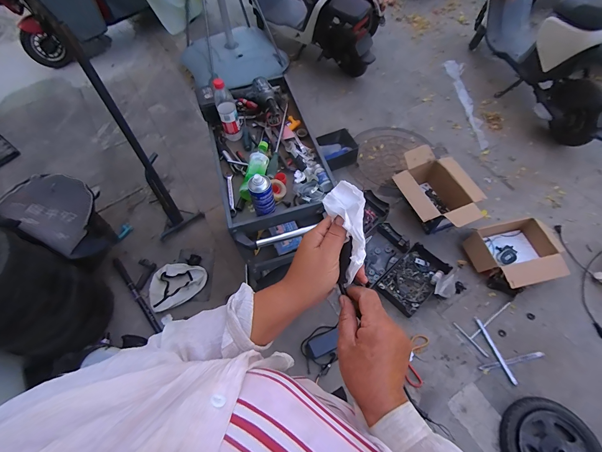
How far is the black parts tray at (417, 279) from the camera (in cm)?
145.9
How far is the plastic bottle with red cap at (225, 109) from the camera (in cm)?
102.6
